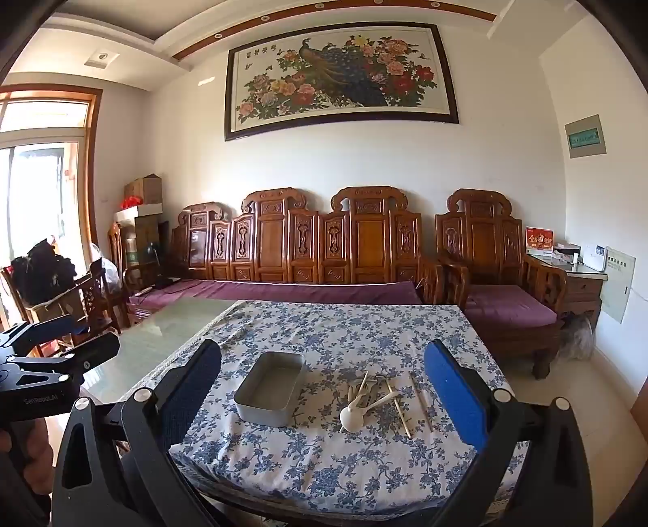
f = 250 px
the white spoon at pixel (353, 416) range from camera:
0.42m.
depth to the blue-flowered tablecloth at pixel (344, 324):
0.89m.
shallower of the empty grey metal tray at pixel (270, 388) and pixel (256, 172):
The empty grey metal tray at pixel (270, 388).
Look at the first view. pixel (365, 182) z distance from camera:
1.64m.
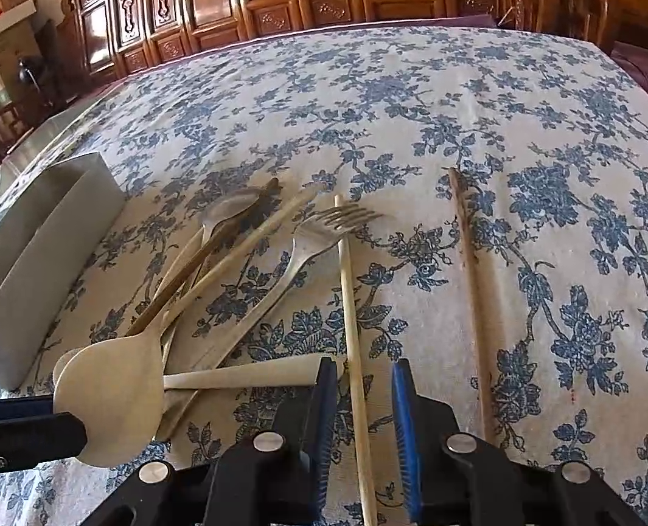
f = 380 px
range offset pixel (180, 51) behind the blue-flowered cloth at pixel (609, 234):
1.12m.
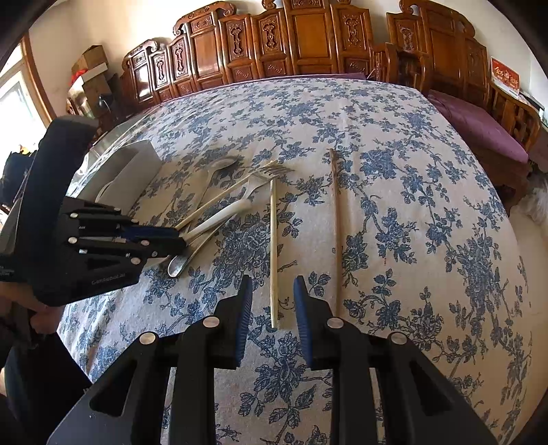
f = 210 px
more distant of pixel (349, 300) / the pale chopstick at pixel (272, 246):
The pale chopstick at pixel (272, 246).
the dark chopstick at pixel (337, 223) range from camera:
0.19m.
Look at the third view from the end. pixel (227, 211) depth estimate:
1.93m.
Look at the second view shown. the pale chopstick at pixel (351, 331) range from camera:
0.17m.
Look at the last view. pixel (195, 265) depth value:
0.19m.
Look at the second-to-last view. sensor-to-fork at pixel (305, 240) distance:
0.21m.
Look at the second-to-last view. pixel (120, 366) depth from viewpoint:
0.14m.
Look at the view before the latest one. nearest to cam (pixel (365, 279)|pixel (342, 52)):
Pixel (365, 279).
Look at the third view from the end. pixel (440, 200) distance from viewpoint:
1.54m.
